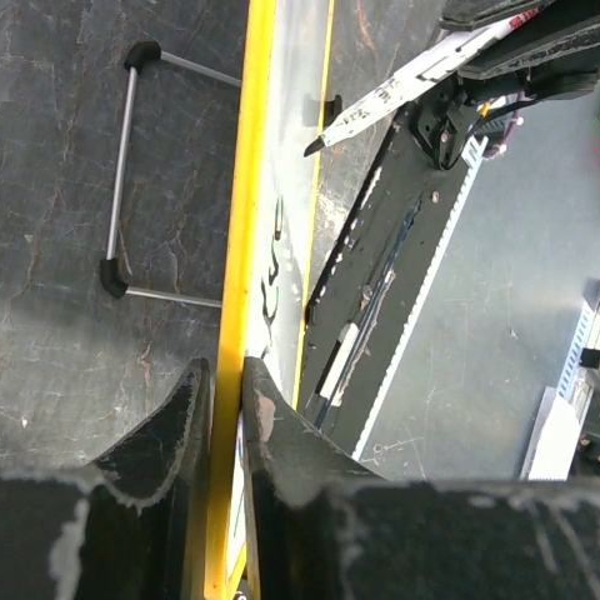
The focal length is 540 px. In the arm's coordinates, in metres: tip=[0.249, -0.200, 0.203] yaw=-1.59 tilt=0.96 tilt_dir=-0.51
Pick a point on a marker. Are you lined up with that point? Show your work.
Marker: pixel (456, 49)
Where the gripper would land if it went straight down: (35, 314)
Gap right in the picture ~ 0.065 m
Gap up in the picture ~ 0.091 m
Picture right, in the arm's axes = (cos(yaw), sin(yaw)) = (cos(-1.59), sin(-1.59)) = (-0.019, -1.000)
Picture up, in the arm's axes = (-sin(yaw), cos(yaw)) = (1.000, -0.019)
Move = gap right * picture right + gap up * picture up = 0.065 * (-0.019, -1.000) + 0.091 * (1.000, -0.019) = (0.090, -0.067) m
New position = tip + move = (0.249, -0.200) + (0.090, -0.067) = (0.339, -0.267) m
Distance to move = sqrt(0.090**2 + (-0.067)**2) = 0.112 m
Lined up (within 0.02 m)? 0.112 >= 0.02, so no
